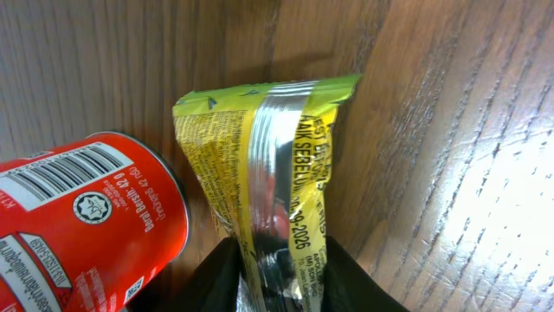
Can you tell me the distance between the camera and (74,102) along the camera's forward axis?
0.125m

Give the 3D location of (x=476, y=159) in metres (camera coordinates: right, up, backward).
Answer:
(0.055, -0.001, -0.076)

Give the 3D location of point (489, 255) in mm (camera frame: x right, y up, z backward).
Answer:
(64, -30, -83)

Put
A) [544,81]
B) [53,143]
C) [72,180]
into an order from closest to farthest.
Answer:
[544,81], [72,180], [53,143]

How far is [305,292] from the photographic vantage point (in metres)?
0.075

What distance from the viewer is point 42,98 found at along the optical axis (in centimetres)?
13.2

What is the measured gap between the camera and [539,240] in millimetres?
77

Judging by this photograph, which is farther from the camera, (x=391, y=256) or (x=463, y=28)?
(x=391, y=256)

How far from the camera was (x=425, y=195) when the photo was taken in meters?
0.084

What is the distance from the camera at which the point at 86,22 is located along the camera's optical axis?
0.355 feet

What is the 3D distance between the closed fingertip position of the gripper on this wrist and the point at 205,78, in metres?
0.066

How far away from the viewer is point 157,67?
0.103 metres

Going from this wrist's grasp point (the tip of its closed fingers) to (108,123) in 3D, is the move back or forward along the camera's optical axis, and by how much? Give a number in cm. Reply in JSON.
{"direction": "forward", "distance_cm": 2.7}

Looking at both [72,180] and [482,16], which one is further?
[72,180]

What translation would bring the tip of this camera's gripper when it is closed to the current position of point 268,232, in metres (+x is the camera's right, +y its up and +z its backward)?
(-0.001, 0.015, 0.022)

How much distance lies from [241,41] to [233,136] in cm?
3.7

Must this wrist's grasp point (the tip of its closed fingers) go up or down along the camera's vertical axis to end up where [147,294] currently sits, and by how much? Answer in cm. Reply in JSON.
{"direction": "down", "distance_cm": 4.2}

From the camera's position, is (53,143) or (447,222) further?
(53,143)

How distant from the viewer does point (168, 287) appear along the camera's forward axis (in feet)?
0.475

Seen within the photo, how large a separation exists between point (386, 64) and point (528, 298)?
81 millimetres

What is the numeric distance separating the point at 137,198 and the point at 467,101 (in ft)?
0.347

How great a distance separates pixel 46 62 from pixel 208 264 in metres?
0.121

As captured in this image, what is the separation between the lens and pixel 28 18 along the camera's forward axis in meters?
0.118

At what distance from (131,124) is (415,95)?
107mm

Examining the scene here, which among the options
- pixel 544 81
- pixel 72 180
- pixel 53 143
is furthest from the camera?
pixel 53 143

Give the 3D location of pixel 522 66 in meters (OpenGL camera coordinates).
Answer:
(0.059, 0.021, -0.066)

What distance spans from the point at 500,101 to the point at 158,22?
0.347 feet
